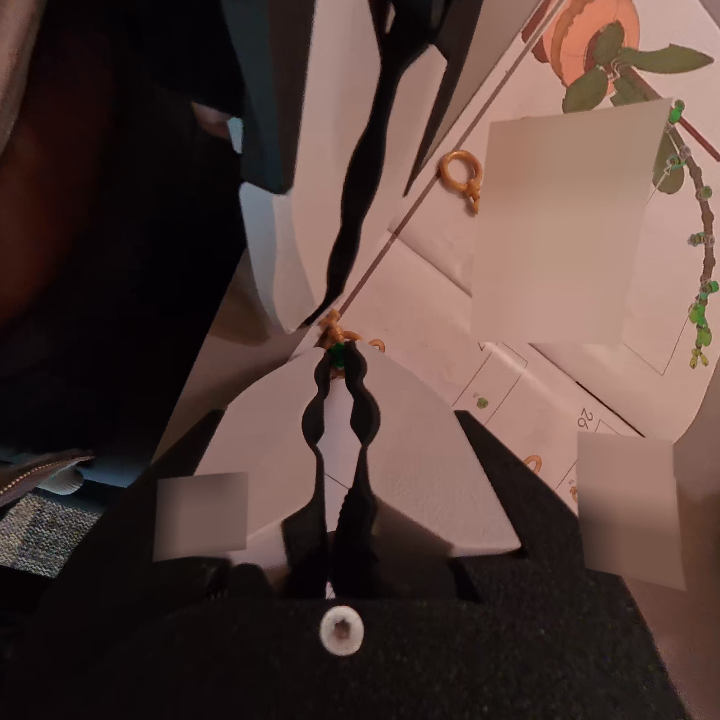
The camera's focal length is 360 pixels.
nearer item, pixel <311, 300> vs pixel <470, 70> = pixel <311, 300>
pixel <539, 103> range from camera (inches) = 7.2
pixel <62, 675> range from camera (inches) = 1.7
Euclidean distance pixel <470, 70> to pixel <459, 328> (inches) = 4.6
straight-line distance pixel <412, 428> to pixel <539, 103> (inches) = 7.1
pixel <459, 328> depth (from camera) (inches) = 6.5
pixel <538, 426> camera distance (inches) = 6.8
